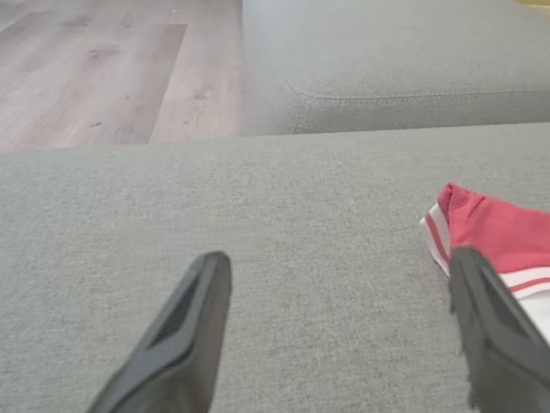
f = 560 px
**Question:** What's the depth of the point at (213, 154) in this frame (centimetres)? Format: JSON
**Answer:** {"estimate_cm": 45.0}

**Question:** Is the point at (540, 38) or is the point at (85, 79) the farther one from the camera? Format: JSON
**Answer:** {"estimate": "point at (85, 79)"}

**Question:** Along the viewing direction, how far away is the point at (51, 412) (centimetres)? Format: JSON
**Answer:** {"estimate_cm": 23.4}

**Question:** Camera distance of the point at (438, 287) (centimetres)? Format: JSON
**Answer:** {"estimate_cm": 27.8}

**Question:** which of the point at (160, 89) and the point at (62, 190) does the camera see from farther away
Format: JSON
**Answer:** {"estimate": "point at (160, 89)"}

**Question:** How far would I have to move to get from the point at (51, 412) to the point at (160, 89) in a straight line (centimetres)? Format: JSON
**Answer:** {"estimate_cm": 156.0}

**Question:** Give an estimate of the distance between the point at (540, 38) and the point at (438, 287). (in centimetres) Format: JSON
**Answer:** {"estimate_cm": 67.5}

